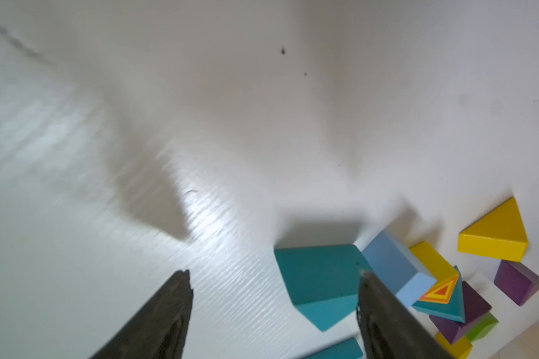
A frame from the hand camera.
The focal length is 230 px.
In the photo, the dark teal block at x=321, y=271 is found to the right of the gripper.
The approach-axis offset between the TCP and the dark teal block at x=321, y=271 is 0.02m.
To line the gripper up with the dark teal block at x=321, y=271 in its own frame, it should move 0.02m to the right and 0.02m down.
